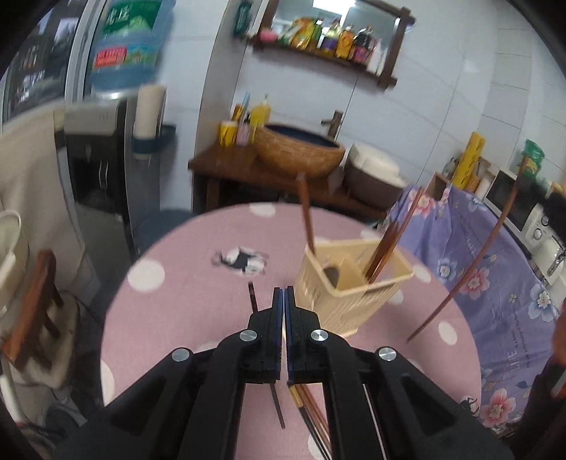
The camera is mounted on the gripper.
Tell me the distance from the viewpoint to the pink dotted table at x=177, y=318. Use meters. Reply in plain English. That's 0.273m.
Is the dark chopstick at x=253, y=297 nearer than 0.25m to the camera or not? No
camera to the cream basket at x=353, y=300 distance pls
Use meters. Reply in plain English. The cream basket at x=353, y=300 sits about 0.217m away.
